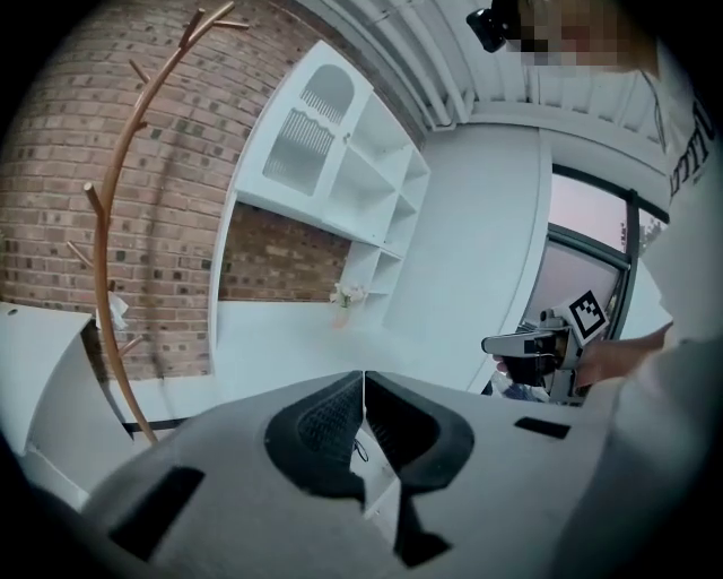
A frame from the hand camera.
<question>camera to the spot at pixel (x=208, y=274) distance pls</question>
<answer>23.3 inches</answer>
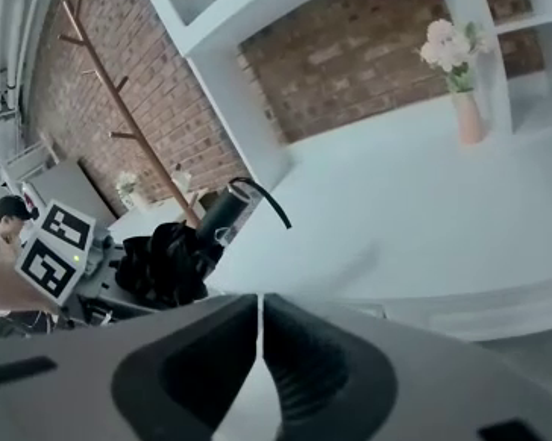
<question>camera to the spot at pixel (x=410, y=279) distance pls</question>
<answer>12.4 inches</answer>
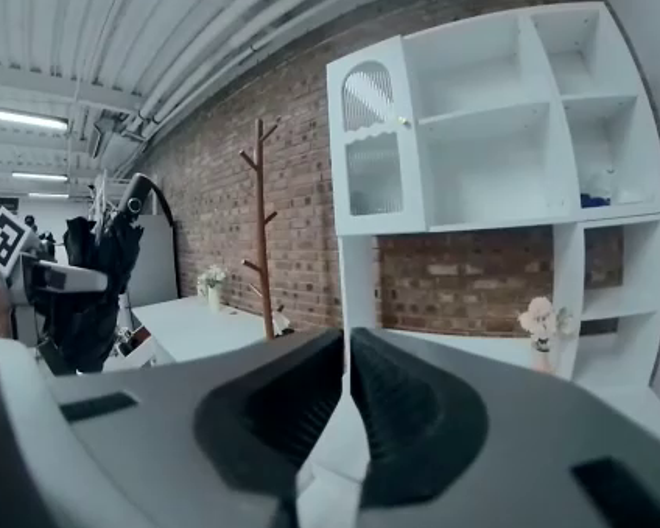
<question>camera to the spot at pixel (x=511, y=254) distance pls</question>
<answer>29.4 inches</answer>
